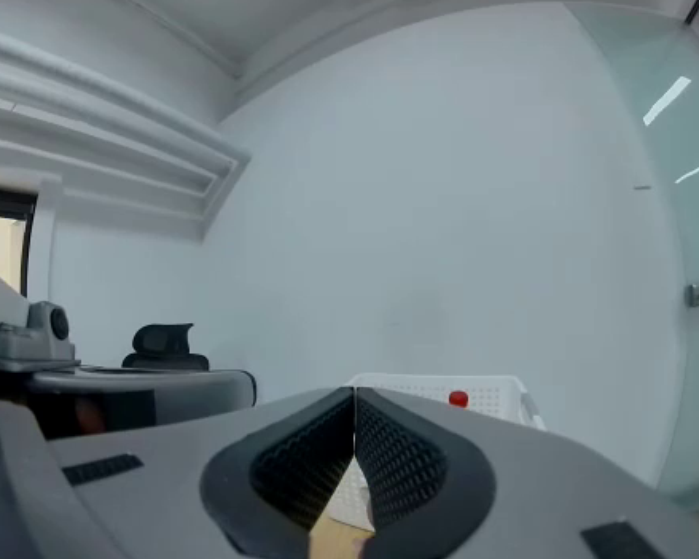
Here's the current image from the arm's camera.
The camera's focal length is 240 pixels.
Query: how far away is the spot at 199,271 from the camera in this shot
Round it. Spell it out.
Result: five feet
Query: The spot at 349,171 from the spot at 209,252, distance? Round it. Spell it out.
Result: three feet
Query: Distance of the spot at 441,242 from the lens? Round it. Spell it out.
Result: three feet
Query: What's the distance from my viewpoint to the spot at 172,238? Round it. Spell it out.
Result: four feet
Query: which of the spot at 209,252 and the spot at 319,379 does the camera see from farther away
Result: the spot at 209,252
